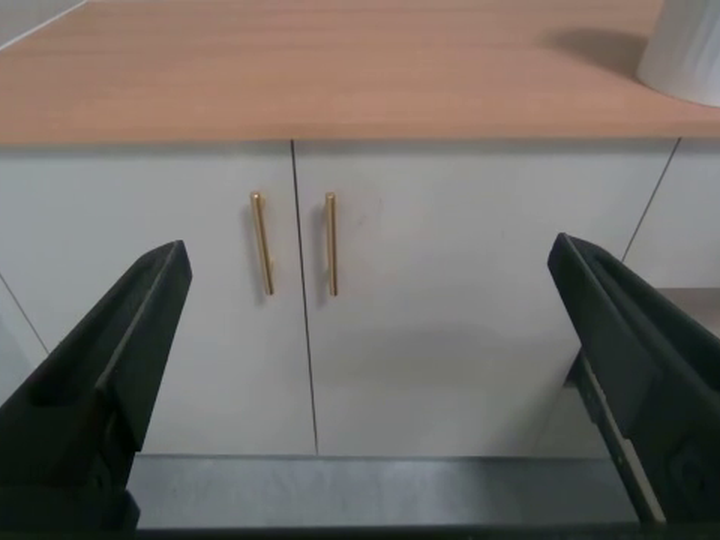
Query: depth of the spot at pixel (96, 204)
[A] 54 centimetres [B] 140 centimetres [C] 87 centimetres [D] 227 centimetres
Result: A
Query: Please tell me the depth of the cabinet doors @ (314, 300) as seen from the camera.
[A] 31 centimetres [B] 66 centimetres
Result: B
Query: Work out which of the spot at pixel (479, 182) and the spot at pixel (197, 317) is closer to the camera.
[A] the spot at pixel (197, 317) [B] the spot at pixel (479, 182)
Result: B
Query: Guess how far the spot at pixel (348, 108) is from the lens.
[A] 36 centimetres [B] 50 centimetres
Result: B
